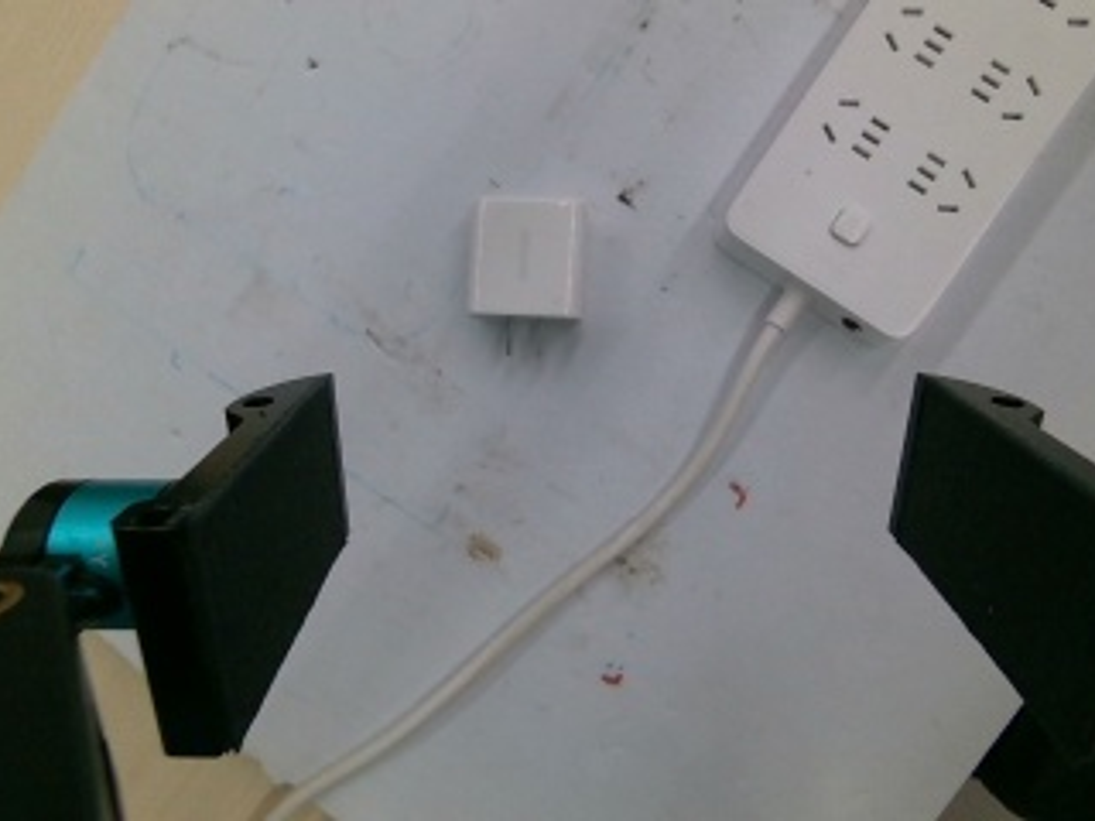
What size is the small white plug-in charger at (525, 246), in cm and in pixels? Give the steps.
Actual span ≈ 4.8 cm
Edges: (525, 200), (525, 316)
Span in the image = 316 - 200 = 116 px
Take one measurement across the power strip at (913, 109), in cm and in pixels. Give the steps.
Actual span ≈ 8.5 cm
Edges: (836, 55), (1018, 183)
Span in the image = sqrt((1018 - 836)^2 + (183 - 55)^2) = 223 px
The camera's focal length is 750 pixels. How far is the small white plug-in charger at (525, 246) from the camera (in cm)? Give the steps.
Distance = focal length * actual span / span in the image = 750 * 4.8 / 116 = 31.0 cm
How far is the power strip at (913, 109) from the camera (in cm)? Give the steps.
Distance = focal length * actual span / span in the image = 750 * 8.5 / 223 = 28.6 cm
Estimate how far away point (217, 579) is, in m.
0.072
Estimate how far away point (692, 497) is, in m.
0.320
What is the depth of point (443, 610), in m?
0.329
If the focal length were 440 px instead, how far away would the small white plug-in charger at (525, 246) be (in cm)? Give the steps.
Distance = focal length * actual span / span in the image = 440 * 4.8 / 116 = 18.2 cm
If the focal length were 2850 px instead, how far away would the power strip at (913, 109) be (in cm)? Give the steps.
Distance = focal length * actual span / span in the image = 2850 * 8.5 / 223 = 108.6 cm
